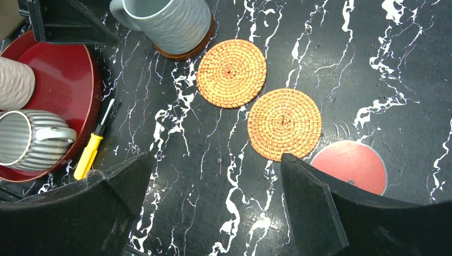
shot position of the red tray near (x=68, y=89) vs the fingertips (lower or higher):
Higher.
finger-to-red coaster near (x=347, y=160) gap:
8 inches.
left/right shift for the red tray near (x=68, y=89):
Left 12 inches.
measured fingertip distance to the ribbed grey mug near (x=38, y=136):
13 inches.
